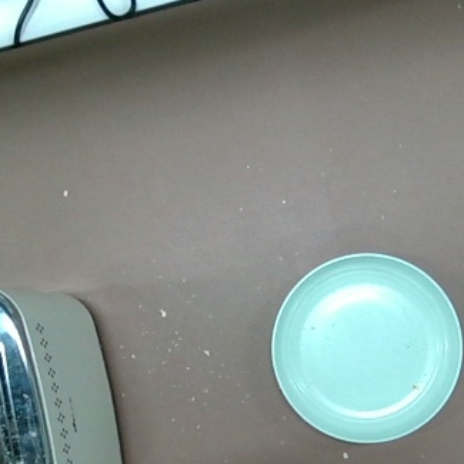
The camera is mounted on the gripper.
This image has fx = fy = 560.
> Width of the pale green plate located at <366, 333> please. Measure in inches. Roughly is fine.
8 in
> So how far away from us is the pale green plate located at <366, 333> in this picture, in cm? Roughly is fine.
59 cm
